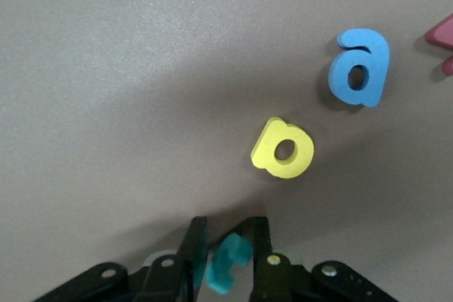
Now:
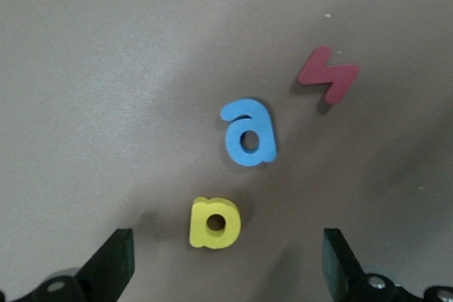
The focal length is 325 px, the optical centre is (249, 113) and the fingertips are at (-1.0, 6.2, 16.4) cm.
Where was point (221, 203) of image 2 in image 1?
[301, 130]
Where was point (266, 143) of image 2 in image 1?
[373, 86]
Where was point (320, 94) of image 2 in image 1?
[442, 60]
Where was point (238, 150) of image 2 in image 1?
[343, 81]
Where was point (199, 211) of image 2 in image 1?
[274, 130]
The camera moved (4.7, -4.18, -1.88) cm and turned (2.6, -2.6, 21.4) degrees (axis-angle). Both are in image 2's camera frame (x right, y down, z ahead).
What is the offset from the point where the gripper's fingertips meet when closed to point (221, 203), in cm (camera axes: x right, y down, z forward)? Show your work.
Match in image 1: (301, 130)
Lens distortion: small
Corrected for the turn = (301, 130) rotated by (-2.6, 2.6, -21.4) degrees = (321, 122)
Parallax in x = 321 - 221 = 100 px
Pixels from centre = 321 - 249 = 72 px
Depth = (focal length * move right - pixels from centre * move ahead) / parallax = (325 * 4.7 - 72 * (-1.88)) / 100 = (1527.5 - (-135.36)) / 100 = 1662.86 / 100 = 16.6 cm
Right of the camera = (x - centre x) * depth / focal length = (221 - 249) * 16.6 / 325 = -1.4 cm
Down from the camera = (y - centre y) * depth / focal length = (203 - 113) * 16.6 / 325 = 4.6 cm
Offset = (right, down, depth) - fingertips = (-1.4, 4.6, 16.6) - (-1.0, 6.2, 16.4) = (-0.4, -1.6, 0.2) cm
Would closing now pinch that exact spot? maybe
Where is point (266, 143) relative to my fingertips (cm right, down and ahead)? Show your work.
Match in image 1: (373, 86)
Lens distortion: small
Corrected for the turn = (373, 86) rotated by (-2.6, 2.6, -21.4) degrees = (373, 54)
Parallax in x = 373 - 266 = 107 px
Pixels from centre = 373 - 249 = 124 px
Depth = (focal length * move right - pixels from centre * move ahead) / parallax = (325 * 4.7 - 124 * (-1.88)) / 107 = (1527.5 - (-233.12)) / 107 = 1760.62 / 107 = 16.5 cm
Right of the camera = (x - centre x) * depth / focal length = (266 - 249) * 16.5 / 325 = 0.9 cm
Down from the camera = (y - centre y) * depth / focal length = (143 - 113) * 16.5 / 325 = 1.5 cm
Offset = (right, down, depth) - fingertips = (0.9, 1.5, 16.5) - (-1.0, 6.2, 16.4) = (1.9, -4.7, 0.1) cm
Would closing now pinch that exact spot? no
